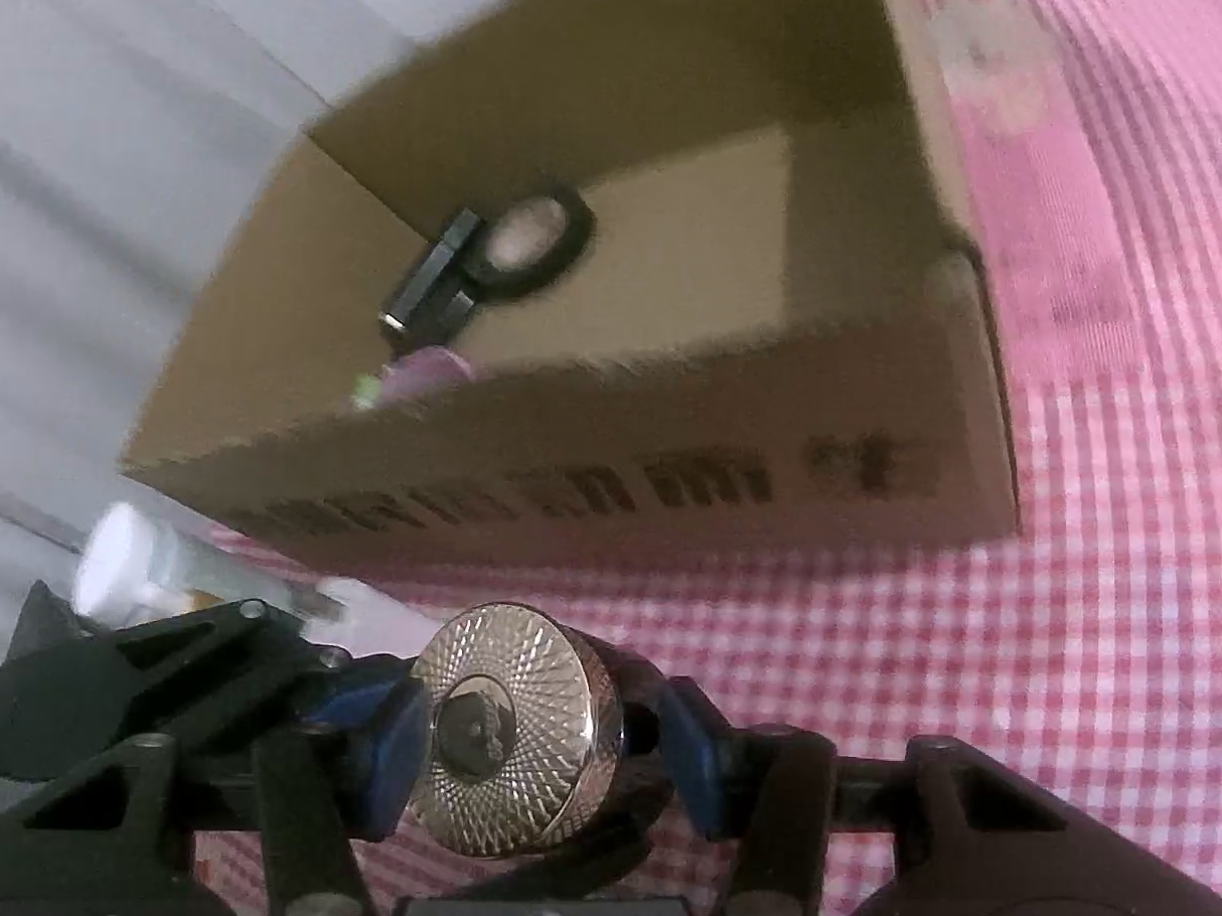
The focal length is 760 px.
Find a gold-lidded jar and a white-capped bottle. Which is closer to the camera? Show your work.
Gold-lidded jar: pixel (516, 731), depth ≈ 12.6 cm
White-capped bottle: pixel (124, 560), depth ≈ 27.0 cm
Depths: 12.6 < 27.0
Closer: gold-lidded jar
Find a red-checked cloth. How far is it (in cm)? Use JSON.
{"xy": [1155, 635], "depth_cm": 14.5}
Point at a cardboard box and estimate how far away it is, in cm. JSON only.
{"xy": [753, 454], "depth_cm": 17.1}
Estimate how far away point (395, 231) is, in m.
0.418
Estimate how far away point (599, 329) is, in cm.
31.9
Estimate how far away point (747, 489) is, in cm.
18.9
